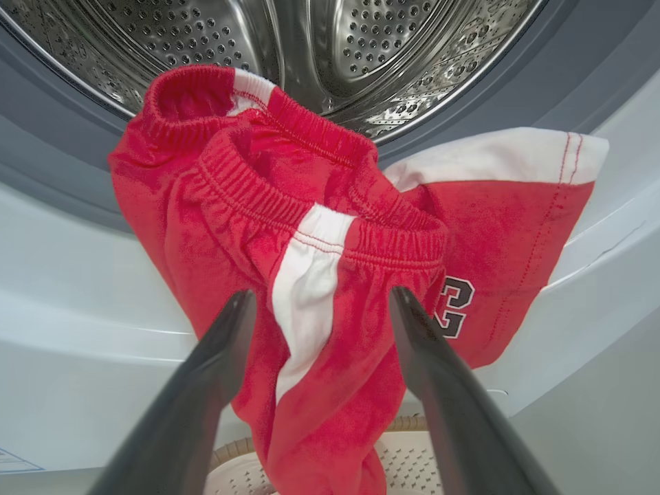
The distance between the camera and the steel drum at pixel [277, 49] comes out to forty-three centimetres.
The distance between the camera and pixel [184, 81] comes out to sixteen centimetres.
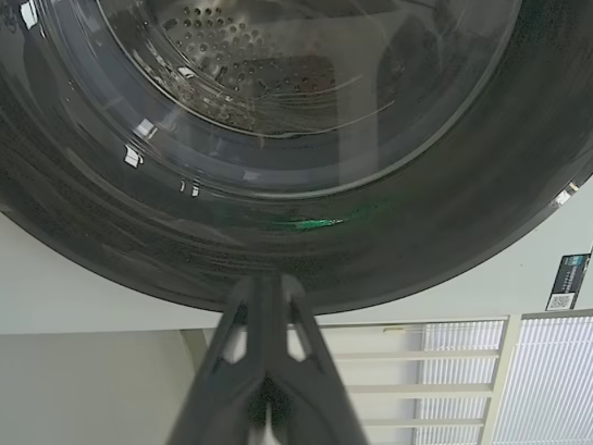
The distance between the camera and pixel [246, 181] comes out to forty-two centimetres.
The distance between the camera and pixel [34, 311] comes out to forty-eight centimetres.
